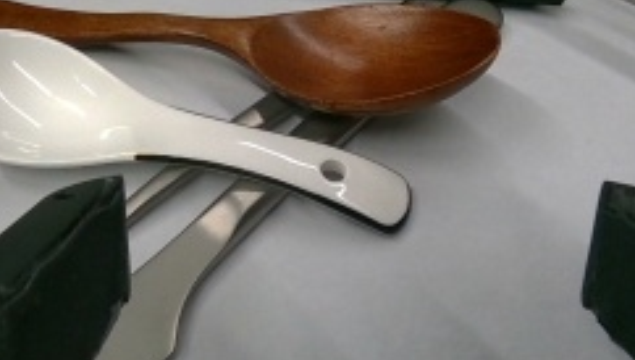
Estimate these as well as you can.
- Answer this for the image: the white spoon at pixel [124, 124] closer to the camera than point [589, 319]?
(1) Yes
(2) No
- 2
